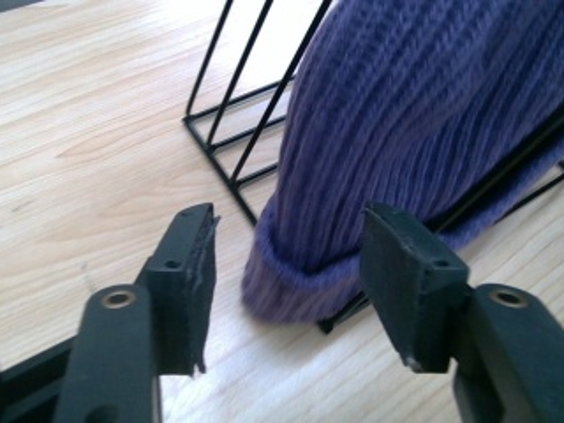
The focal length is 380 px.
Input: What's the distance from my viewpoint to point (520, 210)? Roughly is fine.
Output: Roughly 23 cm
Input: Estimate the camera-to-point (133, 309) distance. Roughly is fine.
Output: Roughly 7 cm
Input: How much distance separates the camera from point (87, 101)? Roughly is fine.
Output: Roughly 25 cm
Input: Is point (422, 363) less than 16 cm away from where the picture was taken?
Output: Yep
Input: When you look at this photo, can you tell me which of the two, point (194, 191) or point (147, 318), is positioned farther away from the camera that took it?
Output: Point (194, 191)
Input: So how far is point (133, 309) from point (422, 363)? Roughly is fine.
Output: Roughly 6 cm
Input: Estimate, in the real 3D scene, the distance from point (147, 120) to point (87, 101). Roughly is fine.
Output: Roughly 5 cm
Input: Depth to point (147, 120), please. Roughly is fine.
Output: Roughly 25 cm
